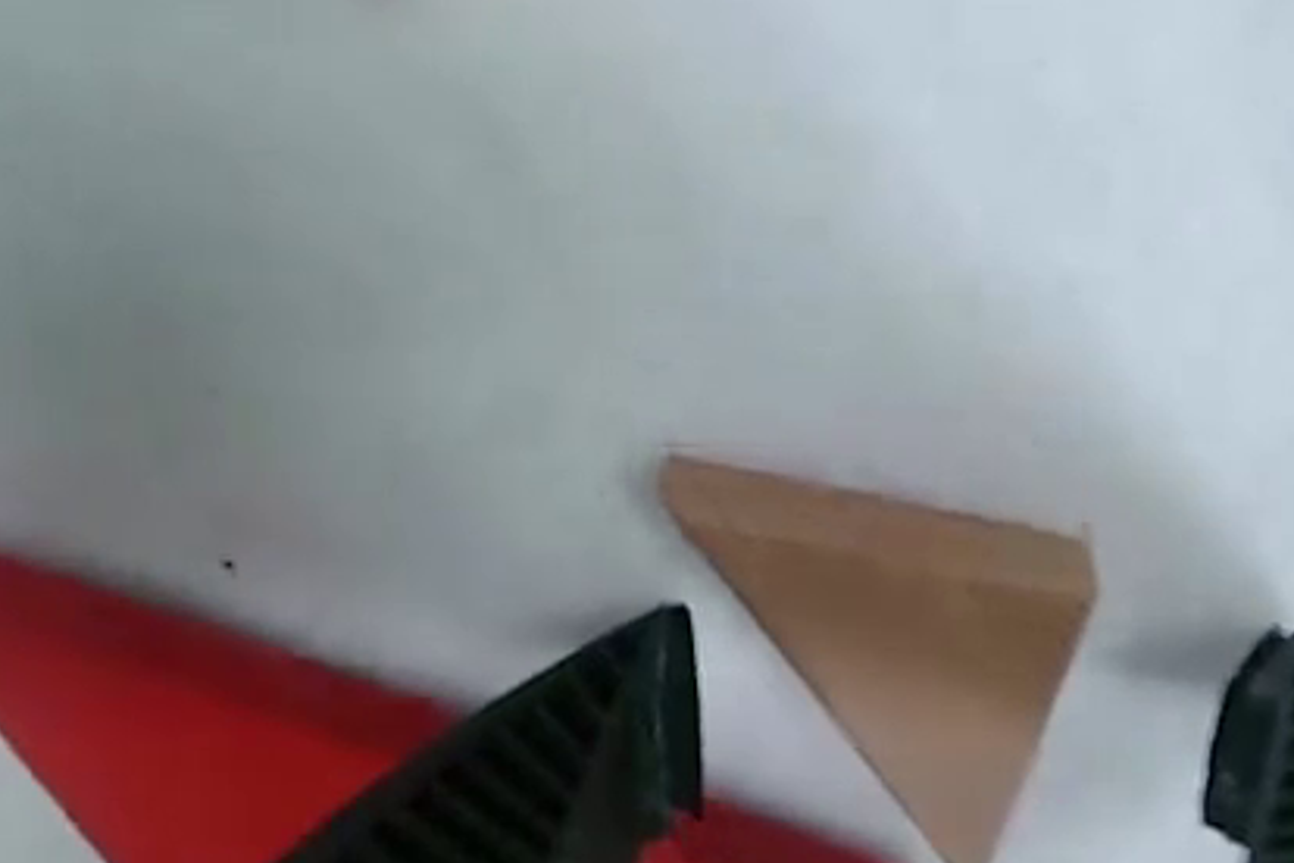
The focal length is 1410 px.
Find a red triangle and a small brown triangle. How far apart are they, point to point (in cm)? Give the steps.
Red triangle: pixel (260, 758), depth ≈ 12.0 cm
Small brown triangle: pixel (904, 614), depth ≈ 11.0 cm
Offset in the image plane ≈ 5.6 cm
Depth offset = 12.0 - 11.0 = 1.0 cm
Distance = √(offset in the image plane² + depth offset²) = √(5.6² + 1.0²) = 5.7 cm
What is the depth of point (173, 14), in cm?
9.8
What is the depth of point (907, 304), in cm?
10.4
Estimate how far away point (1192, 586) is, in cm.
11.5
